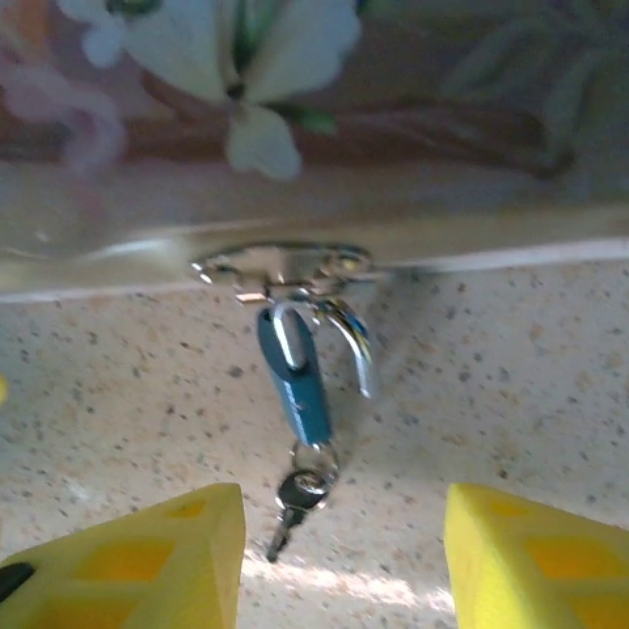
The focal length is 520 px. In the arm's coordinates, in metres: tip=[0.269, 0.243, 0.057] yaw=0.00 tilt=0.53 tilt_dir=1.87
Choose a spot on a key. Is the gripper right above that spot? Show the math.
Key: at (303, 490)
Going straight down, the gripper lands at: (371, 455)
Gap right in the picture ~ -0.019 m
Gap up in the picture ~ -0.011 m
Picture right, in the arm's axes = (cos(yaw), sin(yaw)) = (cos(0.00), sin(0.00)) = (1.000, 0.000)
Picture up, in the arm's axes = (-sin(yaw), cos(yaw)) = (0.000, 1.000)
Move = gap right * picture right + gap up * picture up = -0.019 * (1.000, 0.000) + (-0.011) * (0.000, 1.000) = (-0.019, -0.011) m
New position = tip + move = (0.269, 0.243) + (-0.019, -0.011) = (0.250, 0.232) m
Distance to move = sqrt((-0.019)**2 + (-0.011)**2) = 0.022 m
Lined up (within 0.02 m)? 0.022 >= 0.02, so no
